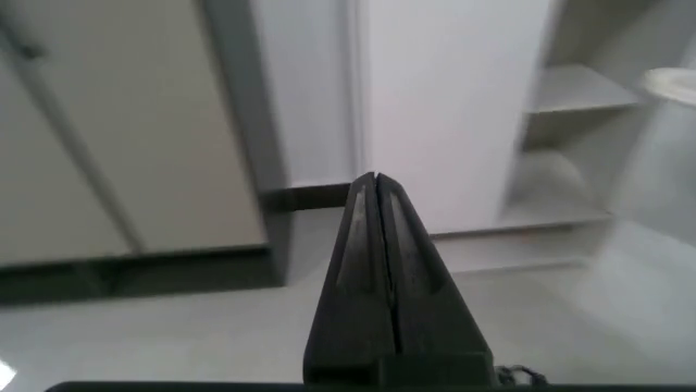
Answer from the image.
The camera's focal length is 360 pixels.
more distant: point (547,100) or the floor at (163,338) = floor at (163,338)
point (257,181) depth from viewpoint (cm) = 58.5
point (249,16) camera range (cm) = 61.0
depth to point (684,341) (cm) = 62.0
